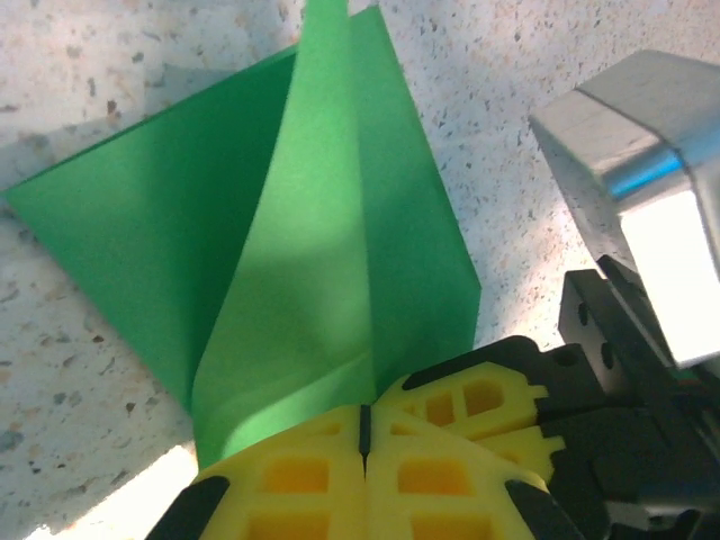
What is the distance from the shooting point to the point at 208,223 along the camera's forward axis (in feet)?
0.297

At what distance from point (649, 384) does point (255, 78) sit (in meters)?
0.108

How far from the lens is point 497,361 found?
116mm

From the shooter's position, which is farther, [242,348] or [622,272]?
[622,272]

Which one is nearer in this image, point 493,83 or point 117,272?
point 117,272

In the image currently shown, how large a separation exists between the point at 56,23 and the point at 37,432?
69 mm

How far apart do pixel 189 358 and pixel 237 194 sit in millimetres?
36

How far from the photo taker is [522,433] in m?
0.096

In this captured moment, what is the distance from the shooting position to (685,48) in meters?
0.297

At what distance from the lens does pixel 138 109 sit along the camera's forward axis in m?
0.080

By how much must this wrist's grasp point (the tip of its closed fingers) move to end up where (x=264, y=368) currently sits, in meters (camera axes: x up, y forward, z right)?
(0.012, 0.007, -0.023)

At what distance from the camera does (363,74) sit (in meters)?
0.108

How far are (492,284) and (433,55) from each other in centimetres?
8.5

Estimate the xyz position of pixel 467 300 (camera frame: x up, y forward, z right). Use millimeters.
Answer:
(-11, 150, 37)

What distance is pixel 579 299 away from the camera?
0.123 m

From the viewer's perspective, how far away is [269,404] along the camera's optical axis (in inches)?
4.06

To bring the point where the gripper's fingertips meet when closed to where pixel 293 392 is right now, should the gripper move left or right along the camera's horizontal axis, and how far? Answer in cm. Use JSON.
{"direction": "left", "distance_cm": 1.8}

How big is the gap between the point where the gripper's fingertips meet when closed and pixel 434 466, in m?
0.026

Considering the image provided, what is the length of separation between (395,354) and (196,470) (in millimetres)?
62

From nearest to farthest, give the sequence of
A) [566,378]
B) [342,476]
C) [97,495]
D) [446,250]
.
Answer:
[342,476] < [97,495] < [566,378] < [446,250]

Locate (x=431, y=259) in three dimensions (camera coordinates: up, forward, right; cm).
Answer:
(0.3, 13.5, 2.2)

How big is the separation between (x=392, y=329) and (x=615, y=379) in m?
0.058

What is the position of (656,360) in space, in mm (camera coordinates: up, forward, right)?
(-21, 100, 69)

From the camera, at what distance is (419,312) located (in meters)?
0.136

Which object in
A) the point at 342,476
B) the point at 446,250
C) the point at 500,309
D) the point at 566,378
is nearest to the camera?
the point at 342,476

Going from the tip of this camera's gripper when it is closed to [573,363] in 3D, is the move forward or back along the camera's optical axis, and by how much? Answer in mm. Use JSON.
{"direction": "forward", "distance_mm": 18}

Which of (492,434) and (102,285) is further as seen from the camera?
(492,434)
